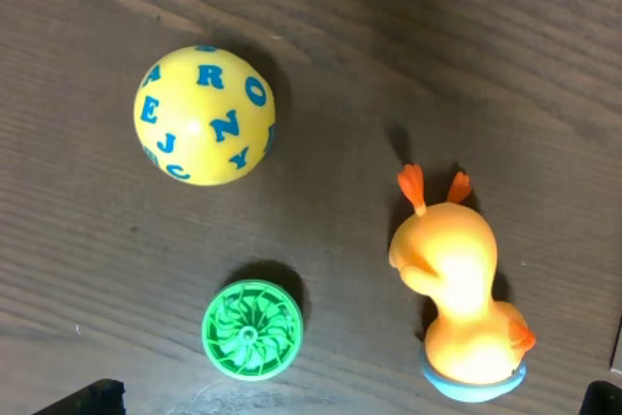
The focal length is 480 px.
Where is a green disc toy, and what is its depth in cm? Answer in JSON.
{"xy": [254, 328], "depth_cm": 24.0}
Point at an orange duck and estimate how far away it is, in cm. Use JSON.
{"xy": [462, 300], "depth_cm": 22.9}
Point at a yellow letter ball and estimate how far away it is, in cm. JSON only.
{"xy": [204, 115], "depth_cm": 20.2}
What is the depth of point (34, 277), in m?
0.257
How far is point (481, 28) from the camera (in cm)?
27.9
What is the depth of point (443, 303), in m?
0.233
